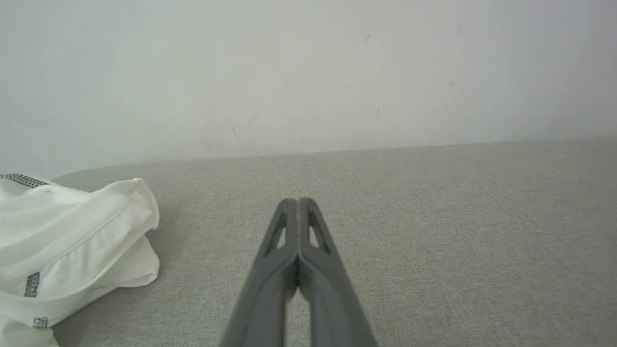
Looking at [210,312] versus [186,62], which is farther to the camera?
[186,62]

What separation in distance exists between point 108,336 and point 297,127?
43.4 centimetres

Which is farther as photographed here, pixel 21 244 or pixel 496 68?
pixel 496 68

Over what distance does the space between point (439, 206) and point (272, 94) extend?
345 mm

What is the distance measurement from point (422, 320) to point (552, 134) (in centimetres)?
59.0

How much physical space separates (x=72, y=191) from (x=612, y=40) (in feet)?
2.606

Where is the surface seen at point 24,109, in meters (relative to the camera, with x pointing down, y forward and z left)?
(-0.115, 0.539, 0.507)

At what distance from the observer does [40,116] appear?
548 mm

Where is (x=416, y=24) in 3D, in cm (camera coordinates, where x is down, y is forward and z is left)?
(-23.4, 48.7, -16.9)

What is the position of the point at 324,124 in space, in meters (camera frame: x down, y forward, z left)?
(-0.092, 0.578, -0.031)

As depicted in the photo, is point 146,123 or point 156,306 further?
point 146,123

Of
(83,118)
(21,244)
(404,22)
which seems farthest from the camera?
(83,118)

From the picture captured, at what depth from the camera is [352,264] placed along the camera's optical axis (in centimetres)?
26.3

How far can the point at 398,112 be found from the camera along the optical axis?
57.1cm

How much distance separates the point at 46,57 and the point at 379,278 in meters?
0.605

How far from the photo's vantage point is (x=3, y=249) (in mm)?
180

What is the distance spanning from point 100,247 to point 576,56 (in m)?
0.729

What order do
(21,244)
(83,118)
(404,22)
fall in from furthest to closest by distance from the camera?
(83,118) > (404,22) > (21,244)

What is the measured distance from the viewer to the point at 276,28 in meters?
0.485

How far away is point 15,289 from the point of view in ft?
0.604

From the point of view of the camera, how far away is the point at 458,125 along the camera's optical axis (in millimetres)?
588

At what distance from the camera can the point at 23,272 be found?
187 millimetres

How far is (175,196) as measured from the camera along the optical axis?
1.198 ft
